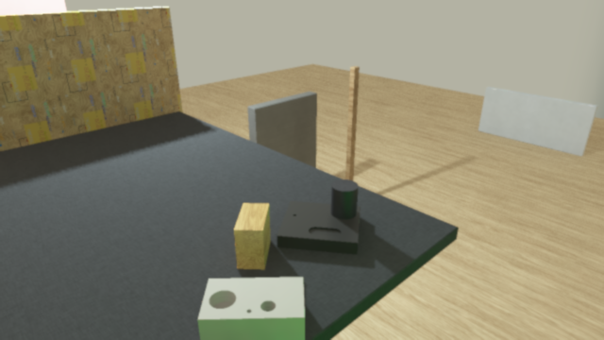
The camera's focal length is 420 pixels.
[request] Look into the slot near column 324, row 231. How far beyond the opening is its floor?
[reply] 0.4cm
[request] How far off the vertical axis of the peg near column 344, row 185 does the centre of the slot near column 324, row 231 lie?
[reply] 7.5cm
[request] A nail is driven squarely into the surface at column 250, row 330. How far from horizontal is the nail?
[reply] 0 degrees
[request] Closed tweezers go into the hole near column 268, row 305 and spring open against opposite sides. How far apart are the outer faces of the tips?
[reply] 2.0cm
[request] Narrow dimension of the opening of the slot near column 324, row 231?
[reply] 2.6cm
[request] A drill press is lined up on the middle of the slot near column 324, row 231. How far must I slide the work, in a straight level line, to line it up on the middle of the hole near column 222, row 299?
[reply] 24.2cm
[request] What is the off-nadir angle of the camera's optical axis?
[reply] 65 degrees
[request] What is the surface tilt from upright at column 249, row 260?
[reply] 0 degrees
